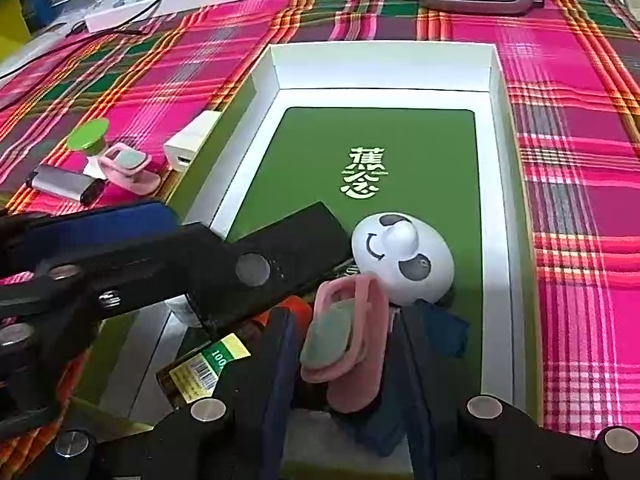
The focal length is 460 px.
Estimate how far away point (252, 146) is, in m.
0.263
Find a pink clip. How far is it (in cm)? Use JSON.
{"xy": [344, 340], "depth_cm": 13.7}
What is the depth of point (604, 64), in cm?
29.9
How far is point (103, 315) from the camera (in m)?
0.098
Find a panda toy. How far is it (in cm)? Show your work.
Location: (402, 258)
Edge pixels: (364, 218), (444, 296)
Span in the image = √((444 − 364)² + (296 − 218)²) = 112 px
Actual span ≈ 4.3 cm
Distance from the camera = focal length × actual span / span in the image = 460 × 4.3 / 112 = 17.7 cm
